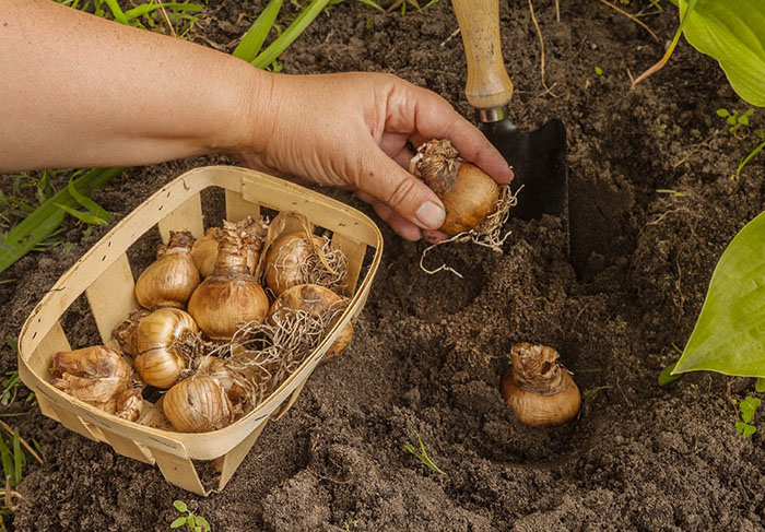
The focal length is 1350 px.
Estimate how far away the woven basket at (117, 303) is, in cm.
73.8
